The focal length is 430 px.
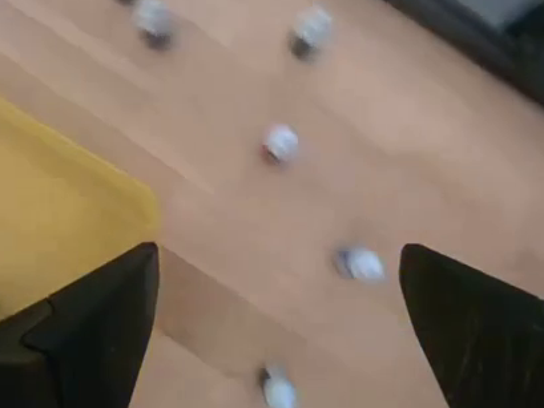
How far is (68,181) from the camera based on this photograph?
0.902 feet

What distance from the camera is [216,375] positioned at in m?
0.283

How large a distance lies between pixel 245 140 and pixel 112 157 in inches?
3.56

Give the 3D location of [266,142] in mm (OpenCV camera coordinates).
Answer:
(-4, -43, 299)

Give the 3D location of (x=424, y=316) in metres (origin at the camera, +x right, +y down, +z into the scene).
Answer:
(0.035, 0.026, 0.101)

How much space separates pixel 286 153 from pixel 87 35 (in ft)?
0.522

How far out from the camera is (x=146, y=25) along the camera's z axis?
0.265 meters

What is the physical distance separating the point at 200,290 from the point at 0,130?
0.168m

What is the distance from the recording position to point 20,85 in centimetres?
27.4

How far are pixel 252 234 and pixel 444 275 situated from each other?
208 mm

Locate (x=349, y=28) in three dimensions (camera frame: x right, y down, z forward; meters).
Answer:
(0.056, -0.128, 0.314)

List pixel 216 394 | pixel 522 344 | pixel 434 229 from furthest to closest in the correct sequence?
pixel 434 229 > pixel 216 394 > pixel 522 344

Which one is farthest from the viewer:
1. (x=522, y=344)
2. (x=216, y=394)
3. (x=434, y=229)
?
(x=434, y=229)

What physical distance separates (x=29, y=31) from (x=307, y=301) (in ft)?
0.861

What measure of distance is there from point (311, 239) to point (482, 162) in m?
0.141

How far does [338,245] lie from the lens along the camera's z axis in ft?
0.993

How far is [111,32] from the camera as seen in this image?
286mm

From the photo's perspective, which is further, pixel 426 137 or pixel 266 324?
pixel 426 137

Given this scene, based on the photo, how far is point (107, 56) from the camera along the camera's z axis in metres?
0.284

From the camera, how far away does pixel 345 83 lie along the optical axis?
0.311 meters

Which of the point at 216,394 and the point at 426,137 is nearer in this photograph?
the point at 216,394

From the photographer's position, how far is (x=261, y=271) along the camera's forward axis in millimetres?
292
